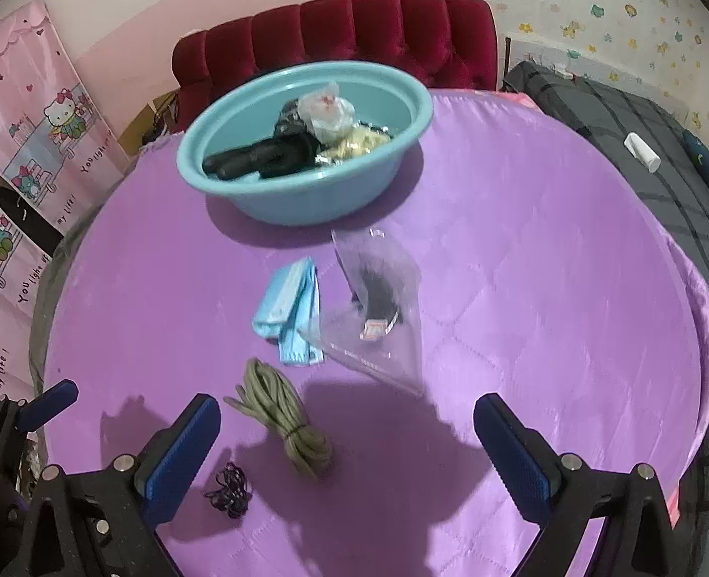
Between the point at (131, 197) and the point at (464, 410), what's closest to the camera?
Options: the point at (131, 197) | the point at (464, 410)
the point at (464, 410)
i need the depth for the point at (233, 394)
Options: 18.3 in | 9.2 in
9.2 in
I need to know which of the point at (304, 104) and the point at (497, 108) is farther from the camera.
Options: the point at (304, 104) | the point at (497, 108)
the point at (497, 108)
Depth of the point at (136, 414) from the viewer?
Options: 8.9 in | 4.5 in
8.9 in
